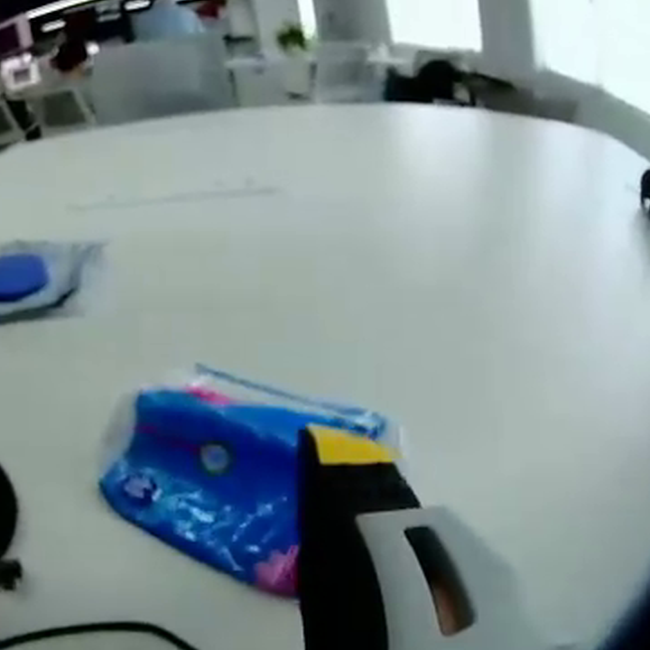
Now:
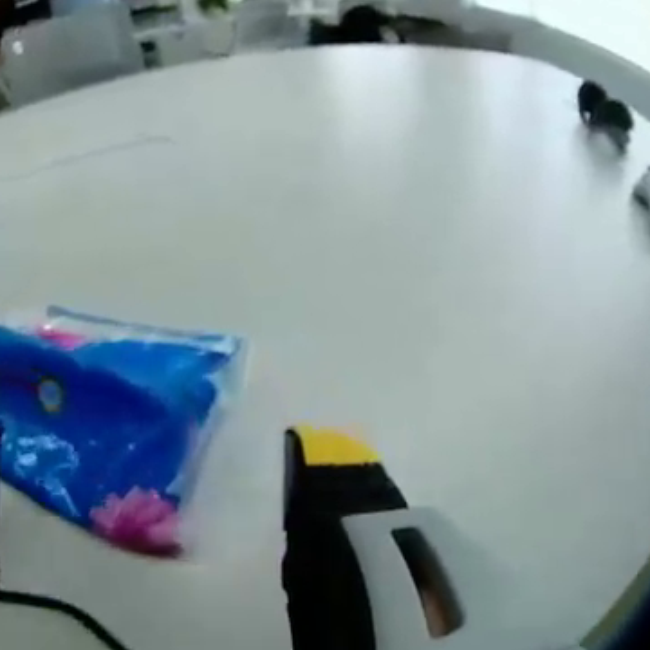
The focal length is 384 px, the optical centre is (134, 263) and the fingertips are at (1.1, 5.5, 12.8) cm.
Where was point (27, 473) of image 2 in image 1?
[196, 534]
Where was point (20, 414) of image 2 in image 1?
[175, 471]
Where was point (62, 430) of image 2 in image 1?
[221, 490]
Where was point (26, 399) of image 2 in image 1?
[185, 459]
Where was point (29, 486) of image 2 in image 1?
[193, 545]
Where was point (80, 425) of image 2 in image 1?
[240, 486]
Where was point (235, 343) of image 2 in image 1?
[377, 420]
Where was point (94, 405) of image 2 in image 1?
[260, 470]
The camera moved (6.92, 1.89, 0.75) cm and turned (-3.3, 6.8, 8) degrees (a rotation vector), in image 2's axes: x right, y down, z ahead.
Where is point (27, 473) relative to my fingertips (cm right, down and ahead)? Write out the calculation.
Match in image 1: (196, 534)
Lens distortion: too large to triangulate
Depth by eye ≈ 14.8 cm
Right of the camera ≈ -4.7 cm
Down from the camera ≈ 9.4 cm
From the fingertips = (right, down, depth) − fingertips = (-4.7, 9.4, 14.8) − (1.1, 5.5, 12.8) = (-5.8, 3.9, 2.0) cm
Between the fingers? no
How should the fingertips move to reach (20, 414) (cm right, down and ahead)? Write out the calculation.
Match in image 1: (175, 471)
Lens distortion: too large to triangulate
Depth by eye ≈ 17.2 cm
Right of the camera ≈ -5.6 cm
Down from the camera ≈ 7.4 cm
From the fingertips = (right, down, depth) − fingertips = (-5.6, 7.4, 17.2) − (1.1, 5.5, 12.8) = (-6.7, 1.9, 4.4) cm
Between the fingers? no
